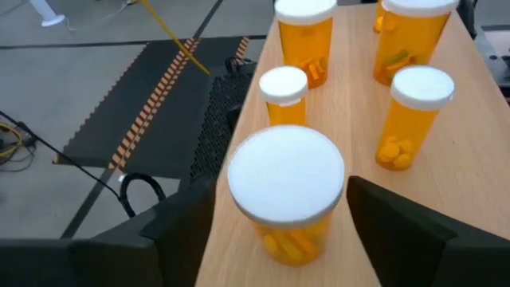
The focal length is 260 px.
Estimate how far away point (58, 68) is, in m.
2.555
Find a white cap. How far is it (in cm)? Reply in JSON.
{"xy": [285, 167], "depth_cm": 9.6}
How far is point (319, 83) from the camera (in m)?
0.219
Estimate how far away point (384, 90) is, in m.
0.207
